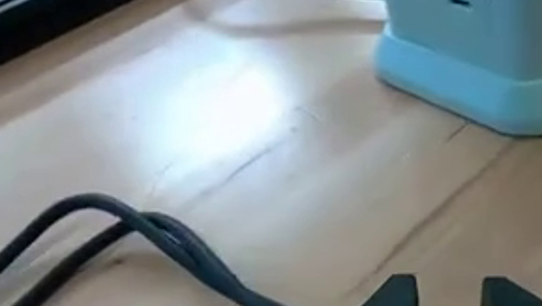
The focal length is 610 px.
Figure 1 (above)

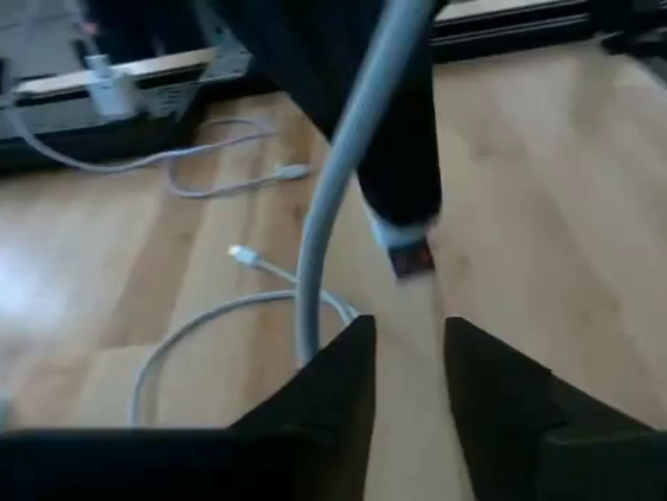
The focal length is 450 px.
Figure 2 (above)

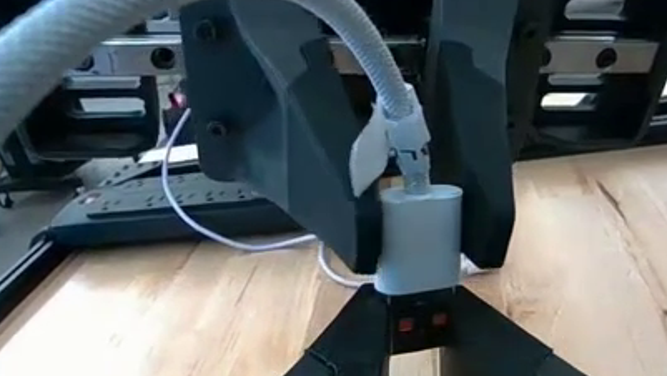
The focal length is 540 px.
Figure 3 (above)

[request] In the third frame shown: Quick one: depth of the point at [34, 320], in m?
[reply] 0.446 m
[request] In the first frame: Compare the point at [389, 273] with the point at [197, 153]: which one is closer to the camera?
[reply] the point at [389, 273]
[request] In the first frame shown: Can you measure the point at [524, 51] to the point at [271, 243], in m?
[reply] 0.092 m
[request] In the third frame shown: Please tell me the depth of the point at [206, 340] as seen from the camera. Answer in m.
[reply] 0.374 m
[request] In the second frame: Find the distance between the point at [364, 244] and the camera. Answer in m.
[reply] 0.311 m
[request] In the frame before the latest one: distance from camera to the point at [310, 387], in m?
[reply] 0.068 m
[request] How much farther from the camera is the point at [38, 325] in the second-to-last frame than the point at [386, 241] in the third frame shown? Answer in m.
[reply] 0.238 m
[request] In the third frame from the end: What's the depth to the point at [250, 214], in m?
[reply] 0.188 m
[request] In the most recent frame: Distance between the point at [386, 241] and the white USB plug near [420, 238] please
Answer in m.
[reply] 0.005 m
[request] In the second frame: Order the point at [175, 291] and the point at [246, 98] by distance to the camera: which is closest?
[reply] the point at [175, 291]
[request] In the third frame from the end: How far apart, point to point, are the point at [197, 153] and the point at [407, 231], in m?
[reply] 0.086 m
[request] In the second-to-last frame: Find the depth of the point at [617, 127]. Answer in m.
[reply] 0.346 m
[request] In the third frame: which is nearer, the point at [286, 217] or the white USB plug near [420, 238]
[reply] the white USB plug near [420, 238]
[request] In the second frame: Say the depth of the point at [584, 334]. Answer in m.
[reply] 0.228 m
